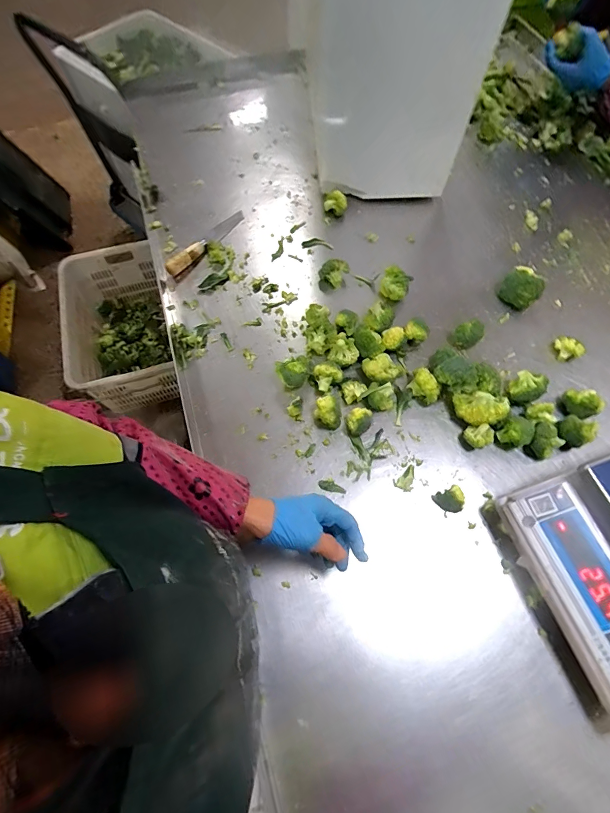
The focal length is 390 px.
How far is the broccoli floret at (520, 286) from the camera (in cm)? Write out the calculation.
Opposite edges: (535, 271), (505, 305)
True size ≈ 8.4 cm
Apparent size = √((535 - 505)² + (305 - 271)²) = 45 px
Distance from the camera = focal length · true size / apparent size = 390 · 8.4 / 45 = 72.8 cm
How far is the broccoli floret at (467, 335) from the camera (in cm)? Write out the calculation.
Opposite edges: (453, 346), (482, 323)
True size ≈ 6.4 cm
Apparent size = √((482 - 453)² + (346 - 323)²) = 37 px
Distance from the camera = focal length · true size / apparent size = 390 · 6.4 / 37 = 67.5 cm
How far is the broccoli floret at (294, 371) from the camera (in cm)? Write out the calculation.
Opposite edges: (291, 356), (291, 391)
True size ≈ 5.6 cm
Apparent size = 391 - 356 = 35 px
Distance from the camera = focal length · true size / apparent size = 390 · 5.6 / 35 = 62.4 cm
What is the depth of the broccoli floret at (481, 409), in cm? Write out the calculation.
Opposite edges: (453, 410), (510, 407)
True size ≈ 8.9 cm
Apparent size = √((510 - 453)² + (410 - 407)²) = 57 px
Distance from the camera = focal length · true size / apparent size = 390 · 8.9 / 57 = 60.9 cm
